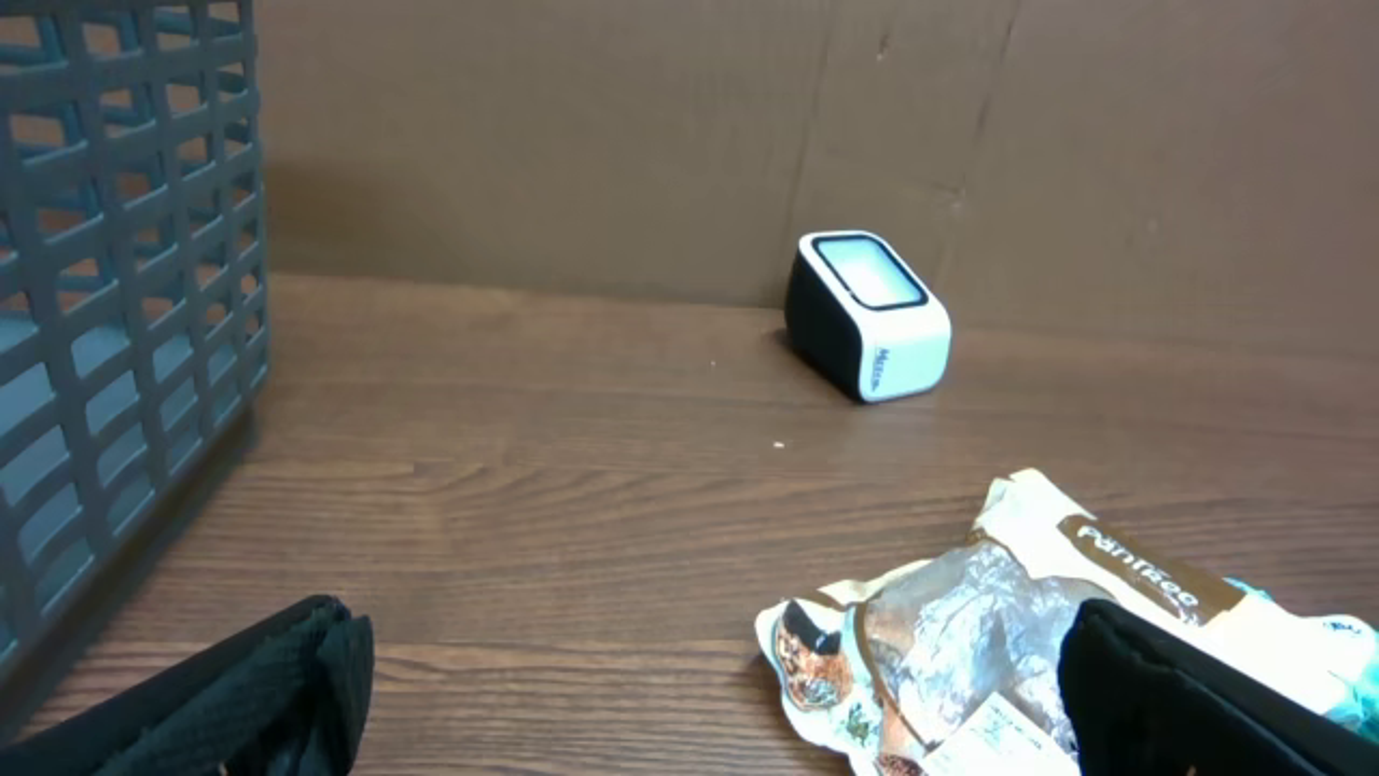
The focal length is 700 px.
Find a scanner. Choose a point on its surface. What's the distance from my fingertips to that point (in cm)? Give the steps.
Where the fingertips would meet: pixel (685, 638), depth ≈ 9.5 cm
Scanner: pixel (869, 315), depth ≈ 49.4 cm
Forward = object depth − fingertip depth = 49.4 − 9.5 = 39.9 cm
Right of the fingertips ≈ 12.6 cm
Down from the fingertips ≈ -8.7 cm
Distance = √(forward² + right² + down²) = √(39.9² + 12.6² + (-8.7)²) = 42.7 cm
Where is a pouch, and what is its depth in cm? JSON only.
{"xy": [1013, 628], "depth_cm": 28.0}
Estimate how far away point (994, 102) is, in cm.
57.0
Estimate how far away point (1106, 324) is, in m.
0.683
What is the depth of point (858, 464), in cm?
44.4
